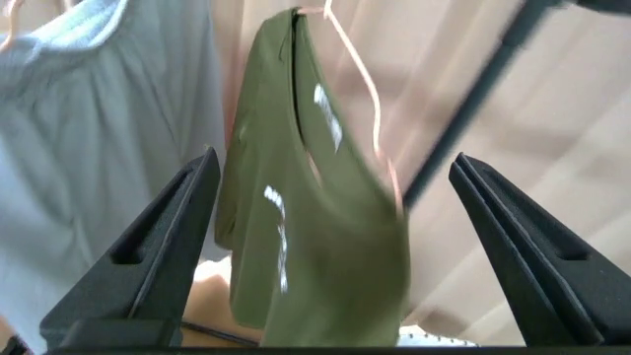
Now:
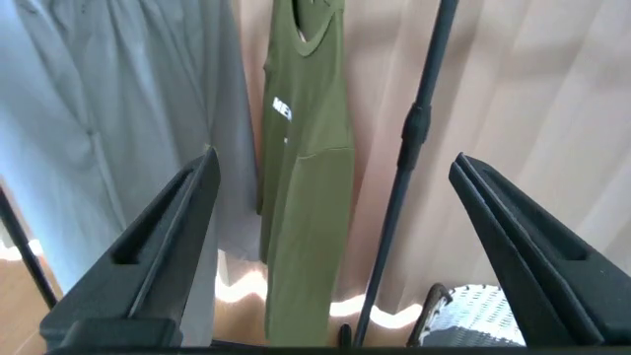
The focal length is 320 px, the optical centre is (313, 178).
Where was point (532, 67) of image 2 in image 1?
[526, 146]
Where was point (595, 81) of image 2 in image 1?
[580, 170]
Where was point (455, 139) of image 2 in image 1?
[437, 190]
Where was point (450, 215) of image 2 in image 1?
[416, 247]
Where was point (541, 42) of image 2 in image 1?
[541, 127]
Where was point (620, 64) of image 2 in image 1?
[607, 162]
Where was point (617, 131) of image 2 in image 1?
[586, 215]
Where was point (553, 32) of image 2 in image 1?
[555, 120]
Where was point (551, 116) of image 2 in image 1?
[531, 190]
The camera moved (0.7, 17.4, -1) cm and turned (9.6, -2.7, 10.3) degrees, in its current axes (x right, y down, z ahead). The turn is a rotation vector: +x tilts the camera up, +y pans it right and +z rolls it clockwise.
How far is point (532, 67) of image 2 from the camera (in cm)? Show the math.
In image 1: (526, 146)
Lens distortion: small
With the camera's turn undone = (526, 146) rotated by (-9.6, 2.7, -10.3) degrees = (541, 160)
Shift in y = 160 - 67 = 93 px
Pixels from centre = 160 - 178 = -18 px
Depth = (focal length · move down - pixels from centre · move ahead) / shift = (320 · 17.4 - (-18) · (-1)) / 93 = (5568 - 18) / 93 = 5550 / 93 = 59.7 cm
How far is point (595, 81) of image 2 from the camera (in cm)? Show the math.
In image 1: (580, 170)
Lens distortion: small
With the camera's turn undone = (580, 170) rotated by (-9.6, 2.7, -10.3) degrees = (605, 173)
Shift in y = 173 - 81 = 92 px
Pixels from centre = 173 - 178 = -5 px
Depth = (focal length · move down - pixels from centre · move ahead) / shift = (320 · 17.4 - (-5) · (-1)) / 92 = (5568 - 5) / 92 = 5563 / 92 = 60.5 cm
